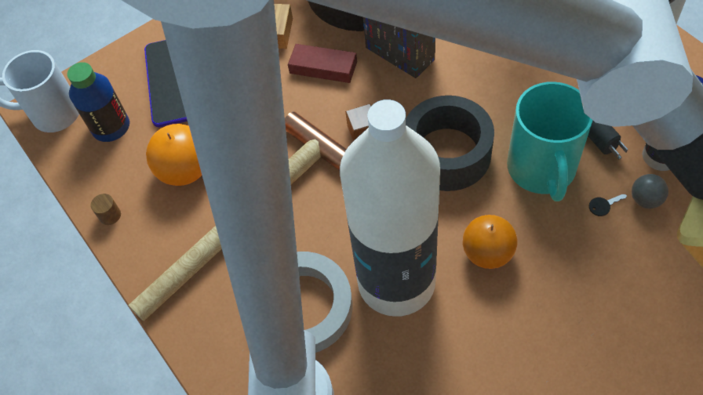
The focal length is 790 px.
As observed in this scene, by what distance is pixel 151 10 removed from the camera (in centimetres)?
29.0

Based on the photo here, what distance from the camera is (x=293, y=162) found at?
3.131 feet

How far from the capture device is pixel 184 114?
1.03 metres

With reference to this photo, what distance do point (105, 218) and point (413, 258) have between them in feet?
1.32

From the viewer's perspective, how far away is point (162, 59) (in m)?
1.08

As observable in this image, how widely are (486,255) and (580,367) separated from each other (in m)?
0.15

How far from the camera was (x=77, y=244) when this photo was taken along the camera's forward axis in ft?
6.46

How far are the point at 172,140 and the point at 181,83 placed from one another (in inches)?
23.20

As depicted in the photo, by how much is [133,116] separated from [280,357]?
51.7cm

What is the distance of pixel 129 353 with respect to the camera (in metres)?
1.81

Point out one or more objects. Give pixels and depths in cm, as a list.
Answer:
- cylinder [105,209]: 93.5 cm
- key [603,204]: 91.9 cm
- hammer [210,240]: 90.8 cm
- block [322,63]: 103.8 cm

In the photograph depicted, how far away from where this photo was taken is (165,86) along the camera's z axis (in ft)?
3.45

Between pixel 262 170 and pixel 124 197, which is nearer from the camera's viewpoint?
pixel 262 170

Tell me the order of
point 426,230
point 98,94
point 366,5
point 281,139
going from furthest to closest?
point 98,94, point 426,230, point 281,139, point 366,5

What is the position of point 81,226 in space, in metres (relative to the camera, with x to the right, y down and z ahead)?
(-0.328, 0.035, 0.961)

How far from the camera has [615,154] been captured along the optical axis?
93.2cm

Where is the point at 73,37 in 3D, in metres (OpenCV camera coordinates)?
(-0.821, -0.474, 2.334)

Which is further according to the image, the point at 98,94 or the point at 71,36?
the point at 71,36
